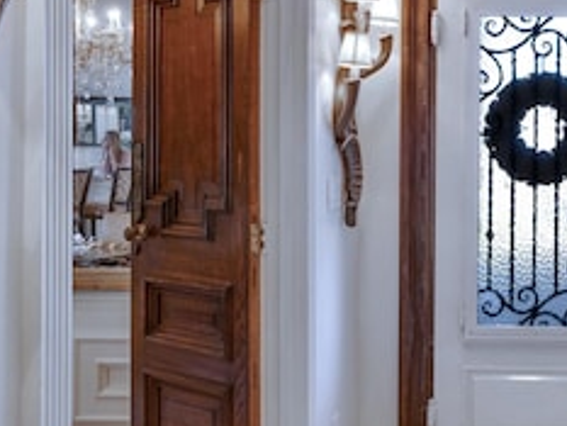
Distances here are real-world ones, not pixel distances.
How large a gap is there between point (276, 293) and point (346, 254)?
64 cm

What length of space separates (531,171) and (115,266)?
71.6 inches

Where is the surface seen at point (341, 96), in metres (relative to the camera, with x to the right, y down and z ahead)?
(0.22, -0.44, 2.96)

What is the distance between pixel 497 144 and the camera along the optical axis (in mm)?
3336

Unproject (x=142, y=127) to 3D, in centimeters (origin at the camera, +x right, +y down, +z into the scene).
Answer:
(-49, -31, 297)

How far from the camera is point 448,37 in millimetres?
3314

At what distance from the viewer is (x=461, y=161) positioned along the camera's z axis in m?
3.37

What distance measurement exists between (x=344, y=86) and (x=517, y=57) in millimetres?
855

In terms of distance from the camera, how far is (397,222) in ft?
11.3

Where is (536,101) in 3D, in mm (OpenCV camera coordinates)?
(1091, -478, 3272)

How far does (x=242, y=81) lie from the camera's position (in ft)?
8.66

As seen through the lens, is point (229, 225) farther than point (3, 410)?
Yes

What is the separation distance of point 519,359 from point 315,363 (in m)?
1.09

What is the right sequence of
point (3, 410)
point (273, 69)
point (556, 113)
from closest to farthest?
point (3, 410), point (273, 69), point (556, 113)

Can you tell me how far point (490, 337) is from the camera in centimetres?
343

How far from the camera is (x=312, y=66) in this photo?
2.69m

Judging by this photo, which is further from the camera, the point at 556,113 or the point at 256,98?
the point at 556,113

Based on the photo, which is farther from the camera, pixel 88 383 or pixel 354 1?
pixel 88 383

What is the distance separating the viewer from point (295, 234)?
2.69 m

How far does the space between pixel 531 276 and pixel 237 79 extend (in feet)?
5.24

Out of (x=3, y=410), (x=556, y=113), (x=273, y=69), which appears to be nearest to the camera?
(x=3, y=410)

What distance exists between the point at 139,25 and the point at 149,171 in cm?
53

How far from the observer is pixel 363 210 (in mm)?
3485
